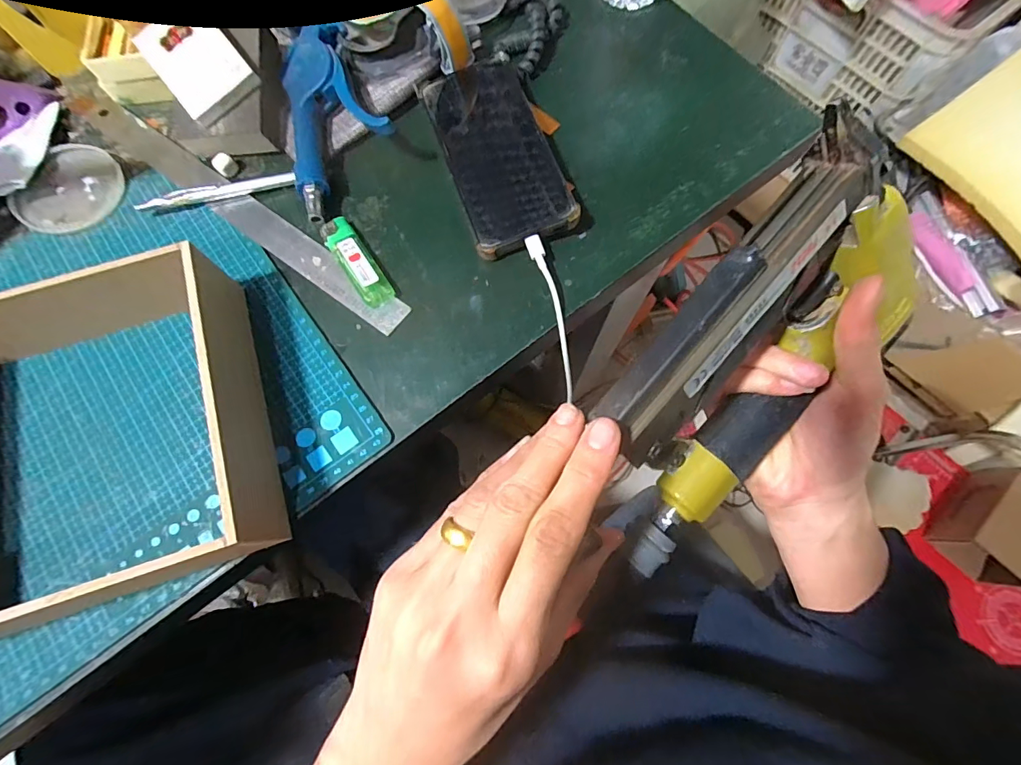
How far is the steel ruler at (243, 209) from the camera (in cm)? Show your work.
Edges: (63, 80), (399, 325)
True span: about 31.6 cm
Span in the image = sqrt((399 - 63)^2 + (325 - 80)^2) = 416 px
Focal length: about 450 px
Depth = focal length * true span / span in the image = 450 * 31.6 / 416 = 34.2 cm
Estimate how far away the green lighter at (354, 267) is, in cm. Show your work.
Edges: (329, 221), (385, 304)
True span: about 7.2 cm
Span in the image = sqrt((385 - 329)^2 + (304 - 221)^2) = 100 px
Depth = focal length * true span / span in the image = 450 * 7.2 / 100 = 32.4 cm
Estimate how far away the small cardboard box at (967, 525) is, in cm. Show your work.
Edges: (974, 471), (975, 579)
True span: about 20.5 cm
Span in the image = sqrt((975 - 974)^2 + (579 - 471)^2) = 108 px
Depth = focal length * true span / span in the image = 450 * 20.5 / 108 = 85.4 cm
